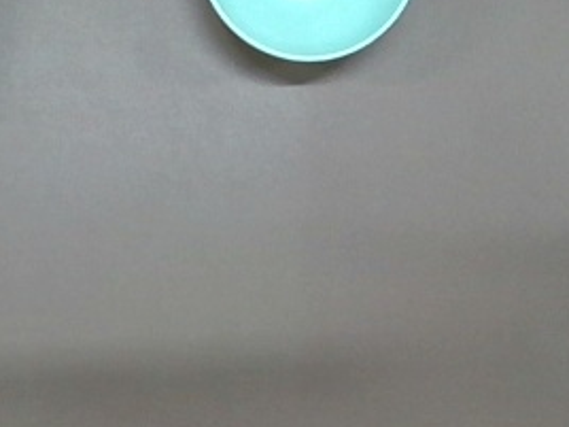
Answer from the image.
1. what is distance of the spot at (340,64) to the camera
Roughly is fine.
Approximately 56 centimetres
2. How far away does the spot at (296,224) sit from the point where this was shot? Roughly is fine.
Approximately 56 centimetres
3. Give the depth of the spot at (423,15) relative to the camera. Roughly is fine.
Approximately 57 centimetres
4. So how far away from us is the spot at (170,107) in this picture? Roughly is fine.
Approximately 54 centimetres
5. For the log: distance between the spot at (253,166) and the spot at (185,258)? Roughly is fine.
Approximately 8 centimetres
